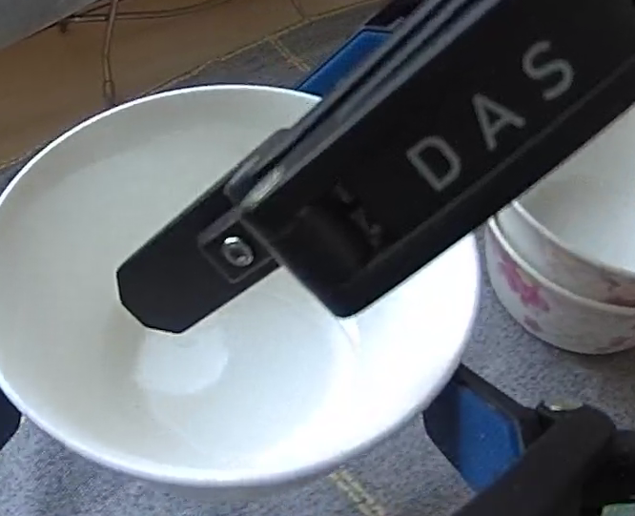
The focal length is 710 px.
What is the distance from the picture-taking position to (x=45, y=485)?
227 millimetres

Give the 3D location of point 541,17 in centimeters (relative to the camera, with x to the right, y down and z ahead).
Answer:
(2.2, -2.3, 6.4)

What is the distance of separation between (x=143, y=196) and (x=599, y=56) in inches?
5.26

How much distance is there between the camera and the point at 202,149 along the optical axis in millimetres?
182

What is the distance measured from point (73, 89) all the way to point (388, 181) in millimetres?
370

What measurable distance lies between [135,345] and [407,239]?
105 mm

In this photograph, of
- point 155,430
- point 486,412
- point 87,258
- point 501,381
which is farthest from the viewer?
point 501,381

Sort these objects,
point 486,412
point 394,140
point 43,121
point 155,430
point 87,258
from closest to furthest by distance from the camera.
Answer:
point 394,140, point 486,412, point 155,430, point 87,258, point 43,121

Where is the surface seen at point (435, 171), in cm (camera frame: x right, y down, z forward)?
(1.2, -0.9, 7.2)

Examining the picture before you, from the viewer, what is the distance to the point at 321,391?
0.516 feet

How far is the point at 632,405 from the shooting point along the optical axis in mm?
264

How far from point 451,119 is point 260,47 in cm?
38.3

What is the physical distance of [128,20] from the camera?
453 mm

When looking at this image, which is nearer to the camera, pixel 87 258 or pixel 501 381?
pixel 87 258

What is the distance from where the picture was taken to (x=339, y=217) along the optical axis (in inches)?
2.98

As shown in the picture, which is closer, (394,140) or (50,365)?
(394,140)

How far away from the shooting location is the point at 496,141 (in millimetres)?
70

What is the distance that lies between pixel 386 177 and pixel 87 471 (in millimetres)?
200

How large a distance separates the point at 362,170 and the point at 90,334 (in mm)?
103

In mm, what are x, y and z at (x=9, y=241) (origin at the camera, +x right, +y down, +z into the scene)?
(-69, -3, 148)

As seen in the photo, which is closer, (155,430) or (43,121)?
(155,430)

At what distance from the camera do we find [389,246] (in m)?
0.076

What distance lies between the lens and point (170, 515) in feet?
0.742
